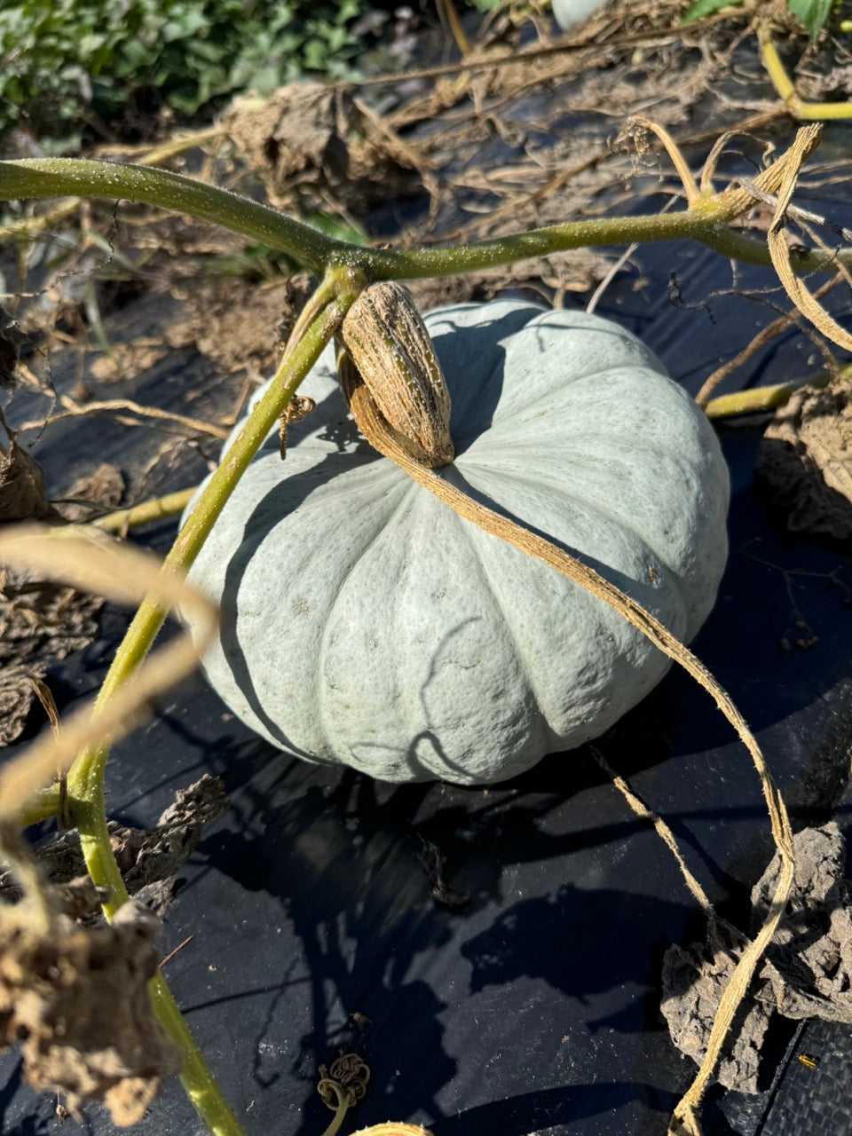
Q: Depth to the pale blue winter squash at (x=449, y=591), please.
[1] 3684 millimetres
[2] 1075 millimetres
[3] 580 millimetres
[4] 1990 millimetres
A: 3
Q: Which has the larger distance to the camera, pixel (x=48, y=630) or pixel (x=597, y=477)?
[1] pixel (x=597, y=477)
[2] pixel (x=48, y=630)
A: 2
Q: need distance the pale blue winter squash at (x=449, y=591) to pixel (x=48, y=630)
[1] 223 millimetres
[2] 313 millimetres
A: 2
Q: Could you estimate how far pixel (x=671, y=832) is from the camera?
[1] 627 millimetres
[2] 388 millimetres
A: 1
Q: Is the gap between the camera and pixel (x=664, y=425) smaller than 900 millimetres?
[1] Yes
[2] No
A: 1
